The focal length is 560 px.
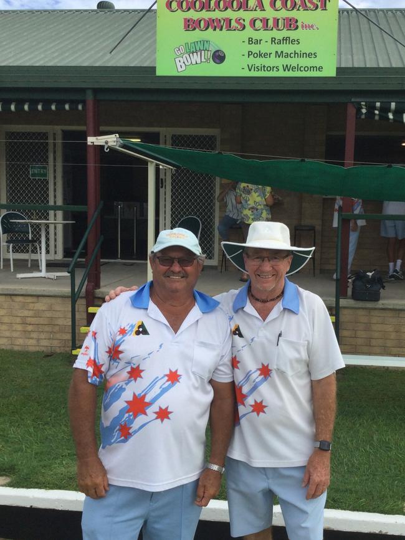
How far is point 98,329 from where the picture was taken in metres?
2.19

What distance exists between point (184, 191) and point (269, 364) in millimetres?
7385

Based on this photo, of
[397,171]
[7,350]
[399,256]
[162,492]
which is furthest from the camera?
[399,256]

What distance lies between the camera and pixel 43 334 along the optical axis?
6.70 m

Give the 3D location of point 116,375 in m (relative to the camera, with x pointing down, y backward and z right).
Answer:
(0.41, -2.18, -0.33)

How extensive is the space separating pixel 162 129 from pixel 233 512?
25.3 ft

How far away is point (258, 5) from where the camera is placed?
20.1ft

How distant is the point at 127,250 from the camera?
986cm

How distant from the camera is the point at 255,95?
6.52 metres

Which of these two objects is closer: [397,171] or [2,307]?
[397,171]

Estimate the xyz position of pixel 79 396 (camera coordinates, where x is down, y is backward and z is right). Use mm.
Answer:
(487, -2162, -474)

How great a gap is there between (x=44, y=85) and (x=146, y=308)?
208 inches

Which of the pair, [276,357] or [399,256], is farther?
[399,256]

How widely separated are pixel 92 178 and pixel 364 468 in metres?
4.45

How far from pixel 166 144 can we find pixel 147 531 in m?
7.73

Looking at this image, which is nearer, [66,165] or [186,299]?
[186,299]

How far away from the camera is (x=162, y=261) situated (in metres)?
2.28

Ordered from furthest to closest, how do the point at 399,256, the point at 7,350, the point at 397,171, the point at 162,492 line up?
the point at 399,256, the point at 7,350, the point at 397,171, the point at 162,492

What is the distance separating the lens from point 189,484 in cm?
221

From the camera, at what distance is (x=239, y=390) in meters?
2.28

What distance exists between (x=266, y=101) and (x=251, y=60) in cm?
54

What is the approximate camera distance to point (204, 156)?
4094mm

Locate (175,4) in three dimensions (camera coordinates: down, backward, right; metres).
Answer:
(-2.91, -6.15, -0.30)
